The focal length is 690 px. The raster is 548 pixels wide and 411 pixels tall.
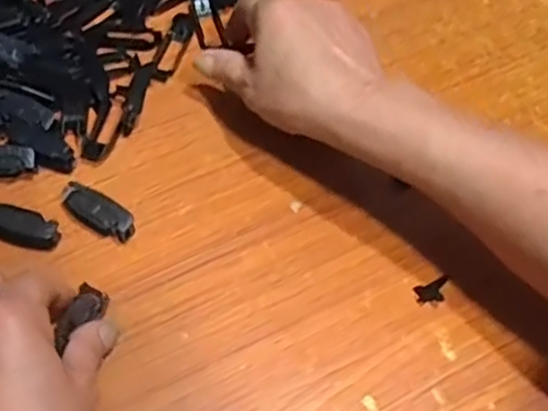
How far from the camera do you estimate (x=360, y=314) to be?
0.405 m

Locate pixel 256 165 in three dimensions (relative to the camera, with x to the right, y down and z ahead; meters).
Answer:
(-0.012, -0.026, 0.456)

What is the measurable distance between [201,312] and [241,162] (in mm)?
111

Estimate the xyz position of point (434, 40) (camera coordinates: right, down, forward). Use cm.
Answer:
(11.5, -11.9, 52.6)

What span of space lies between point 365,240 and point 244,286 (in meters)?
0.083

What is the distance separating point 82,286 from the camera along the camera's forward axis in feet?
1.245

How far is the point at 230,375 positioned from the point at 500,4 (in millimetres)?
357

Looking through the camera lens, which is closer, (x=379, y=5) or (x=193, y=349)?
(x=193, y=349)

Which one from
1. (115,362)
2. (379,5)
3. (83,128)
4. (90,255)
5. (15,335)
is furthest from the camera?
(379,5)

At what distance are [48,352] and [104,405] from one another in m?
0.065

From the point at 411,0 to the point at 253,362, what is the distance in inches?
12.39

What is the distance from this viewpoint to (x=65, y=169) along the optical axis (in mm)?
437

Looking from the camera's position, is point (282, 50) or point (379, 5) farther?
point (379, 5)

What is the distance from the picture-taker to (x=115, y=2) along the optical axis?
1.678 ft

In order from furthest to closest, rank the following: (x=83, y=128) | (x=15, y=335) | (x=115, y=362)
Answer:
(x=83, y=128), (x=115, y=362), (x=15, y=335)

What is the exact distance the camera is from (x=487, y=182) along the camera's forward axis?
352 mm

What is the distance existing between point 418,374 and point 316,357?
5.7cm

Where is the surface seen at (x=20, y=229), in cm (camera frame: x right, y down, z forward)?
(-15.0, 1.4, 39.4)

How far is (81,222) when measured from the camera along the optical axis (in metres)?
0.414

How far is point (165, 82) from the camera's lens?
48.2 centimetres

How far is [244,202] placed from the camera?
439 mm

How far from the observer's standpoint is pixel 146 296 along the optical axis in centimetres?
39.5

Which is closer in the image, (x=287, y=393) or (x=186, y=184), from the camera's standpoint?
(x=287, y=393)
